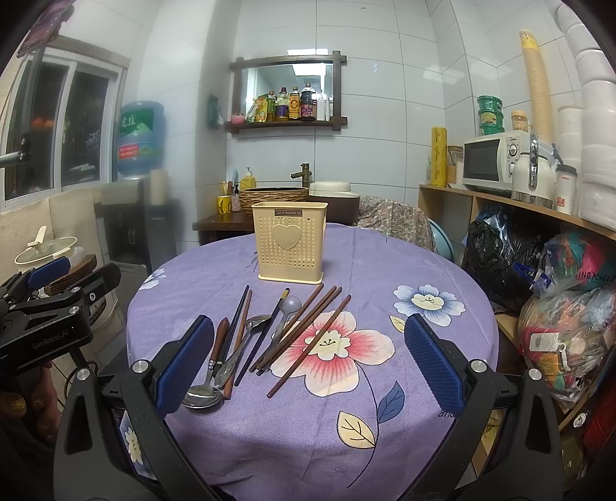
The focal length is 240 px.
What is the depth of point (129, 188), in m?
0.83
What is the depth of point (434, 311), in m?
0.36
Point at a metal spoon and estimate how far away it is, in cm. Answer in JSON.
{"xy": [255, 324], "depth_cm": 31.3}
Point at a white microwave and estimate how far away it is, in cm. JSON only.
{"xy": [491, 157], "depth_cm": 73.1}
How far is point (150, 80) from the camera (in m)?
0.91
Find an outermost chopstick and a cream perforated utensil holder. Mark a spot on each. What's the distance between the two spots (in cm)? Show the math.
Outermost chopstick: at (343, 305), depth ~ 38.8 cm
Cream perforated utensil holder: at (289, 230), depth ~ 44.0 cm
Offset across the image ~ 15.9 cm
Depth offset = 44.0 - 38.8 = 5.2 cm
Distance = sqrt(offset across the image**2 + depth offset**2) = sqrt(15.9**2 + 5.2**2) = 16.7 cm
